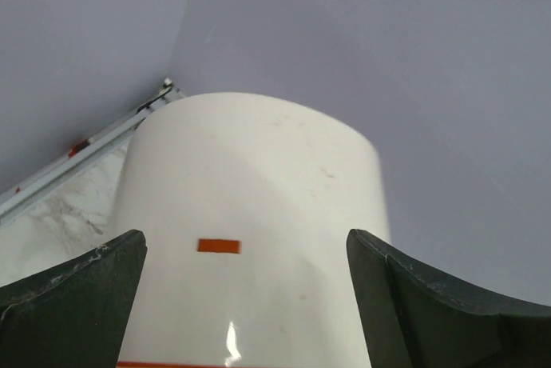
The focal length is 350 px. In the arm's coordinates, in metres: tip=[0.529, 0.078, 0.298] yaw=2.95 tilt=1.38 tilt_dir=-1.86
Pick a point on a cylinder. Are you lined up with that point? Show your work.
Cylinder: at (250, 186)
Spot straight below the gripper: (220, 258)
Error right in the image ≈ 0.012 m
Error up in the image ≈ 0.042 m
Image right, in the arm's axes = (cos(yaw), sin(yaw)) = (cos(2.95), sin(2.95)) = (-0.982, 0.190)
Image up, in the arm's axes = (-sin(yaw), cos(yaw)) = (-0.190, -0.982)
Move = error right × image right + error up × image up = 0.012 × (-0.982, 0.190) + 0.042 × (-0.190, -0.982) = (-0.020, -0.039) m
New position = tip + move = (0.529, 0.078) + (-0.020, -0.039) = (0.509, 0.039) m
Distance to move = √((-0.020)² + (-0.039)²) = 0.044 m
Lined up (within 0.02 m)? 0.044 ≥ 0.02, so no
